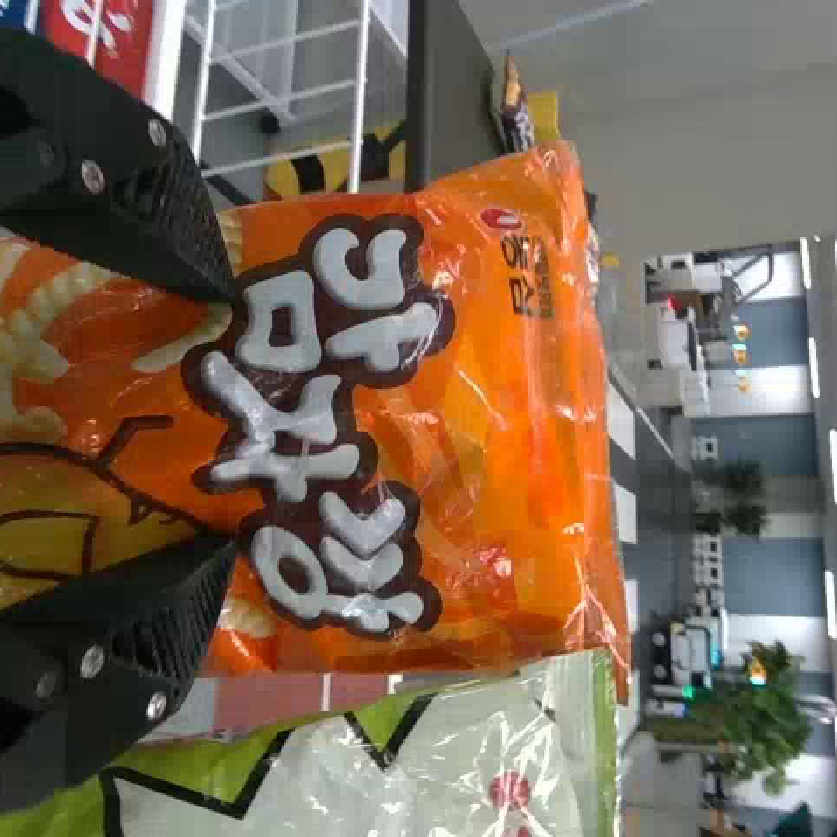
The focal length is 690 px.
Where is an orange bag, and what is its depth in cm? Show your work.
Location: (386, 417)
Opposite edges: (236, 211), (277, 668)
Apparent size = sqrt((277 - 236)^2 + (668 - 211)^2) = 459 px
True size: about 11.1 cm
Distance = focal length * true size / apparent size = 690 * 11.1 / 459 = 16.7 cm
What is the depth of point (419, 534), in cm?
15.7
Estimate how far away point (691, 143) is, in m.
1.562
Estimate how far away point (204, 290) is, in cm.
15.0
